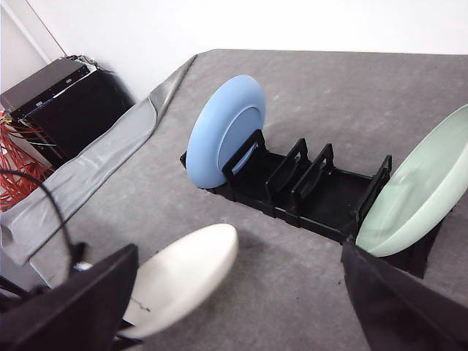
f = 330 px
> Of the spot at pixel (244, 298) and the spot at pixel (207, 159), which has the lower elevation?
The spot at pixel (244, 298) is lower.
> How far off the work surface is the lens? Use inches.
The camera is at 16.2 inches.
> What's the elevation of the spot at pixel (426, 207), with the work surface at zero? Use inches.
It's 6.0 inches up.
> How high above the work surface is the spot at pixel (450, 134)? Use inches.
Its height is 4.0 inches.
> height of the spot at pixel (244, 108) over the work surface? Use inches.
It's 5.8 inches up.
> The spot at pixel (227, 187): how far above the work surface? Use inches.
Its height is 1.2 inches.
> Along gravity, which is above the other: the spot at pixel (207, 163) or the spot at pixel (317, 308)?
The spot at pixel (207, 163) is higher.
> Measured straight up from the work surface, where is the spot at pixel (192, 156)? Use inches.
Its height is 5.3 inches.
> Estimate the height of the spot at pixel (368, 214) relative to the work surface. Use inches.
Its height is 1.2 inches.
